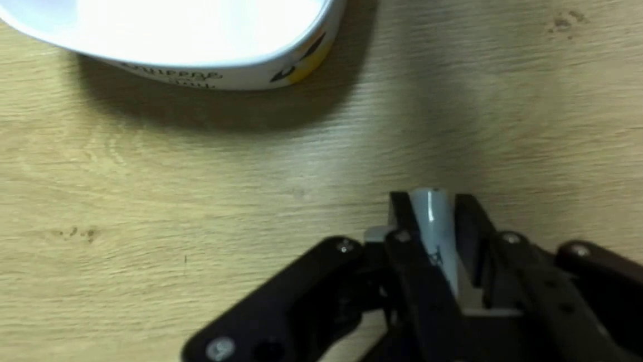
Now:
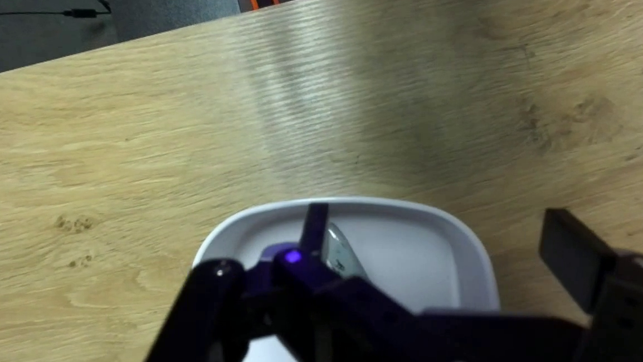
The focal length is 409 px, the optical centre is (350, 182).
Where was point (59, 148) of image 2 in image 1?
out of view
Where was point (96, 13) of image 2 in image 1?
out of view
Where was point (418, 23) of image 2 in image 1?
out of view
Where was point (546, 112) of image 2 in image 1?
out of view
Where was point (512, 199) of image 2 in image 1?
out of view
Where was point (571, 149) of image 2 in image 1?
out of view
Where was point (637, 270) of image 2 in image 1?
on the gripper
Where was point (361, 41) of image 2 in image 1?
out of view
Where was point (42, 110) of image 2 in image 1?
out of view
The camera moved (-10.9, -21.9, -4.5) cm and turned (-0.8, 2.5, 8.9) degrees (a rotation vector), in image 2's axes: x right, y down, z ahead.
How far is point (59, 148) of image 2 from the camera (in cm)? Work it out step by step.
Same point in image 1: out of view, so can't triangulate
Estimated depth ≈ 29.7 cm
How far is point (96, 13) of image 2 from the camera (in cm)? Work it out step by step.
Same point in image 1: out of view, so can't triangulate
Estimated depth ≈ 111.3 cm
